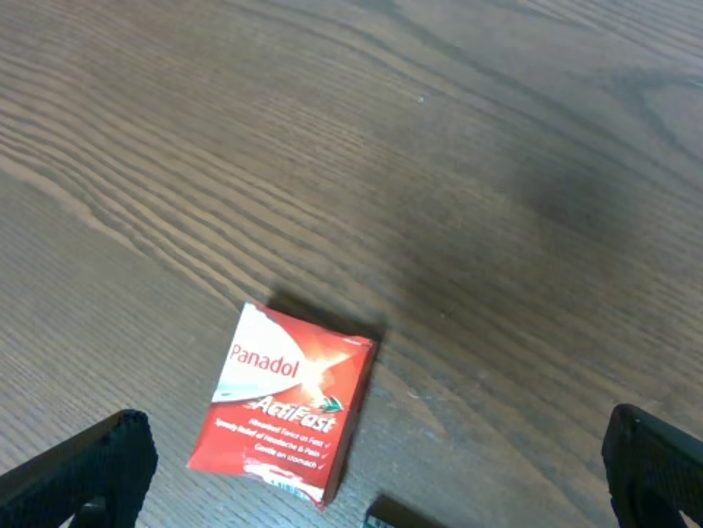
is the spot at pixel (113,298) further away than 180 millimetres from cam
yep

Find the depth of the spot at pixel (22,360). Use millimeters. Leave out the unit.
292

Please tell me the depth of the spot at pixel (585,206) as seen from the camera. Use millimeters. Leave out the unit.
285

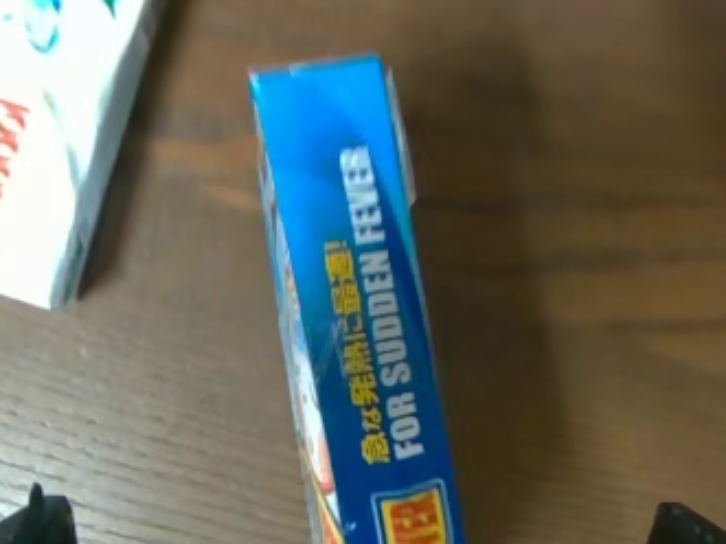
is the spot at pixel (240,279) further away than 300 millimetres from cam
nope

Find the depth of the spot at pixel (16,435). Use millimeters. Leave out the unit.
223

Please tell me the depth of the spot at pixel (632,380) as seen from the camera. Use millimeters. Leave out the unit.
234

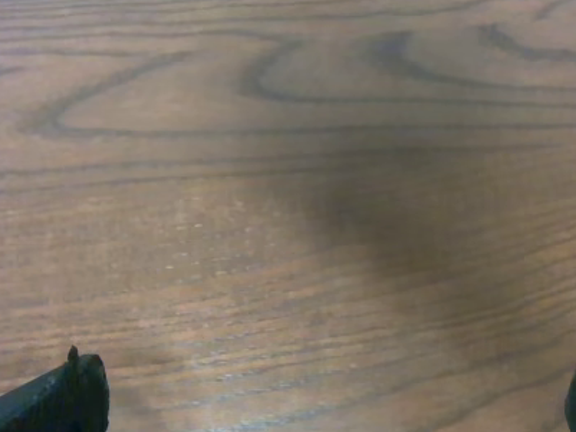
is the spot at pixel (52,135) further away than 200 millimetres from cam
yep

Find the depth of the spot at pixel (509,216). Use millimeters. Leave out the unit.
274

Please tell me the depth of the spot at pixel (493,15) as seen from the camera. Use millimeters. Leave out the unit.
320

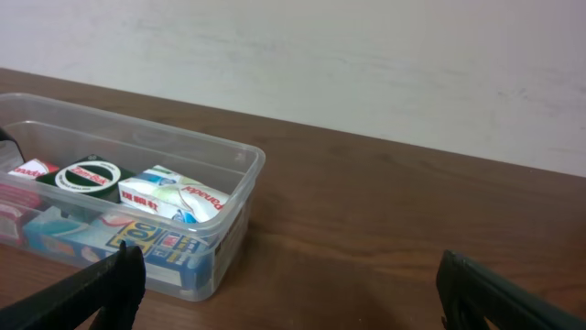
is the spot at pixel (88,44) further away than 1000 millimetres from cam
nope

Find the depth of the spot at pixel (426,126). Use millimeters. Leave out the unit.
587

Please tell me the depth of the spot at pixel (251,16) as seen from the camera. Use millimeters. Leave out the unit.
545

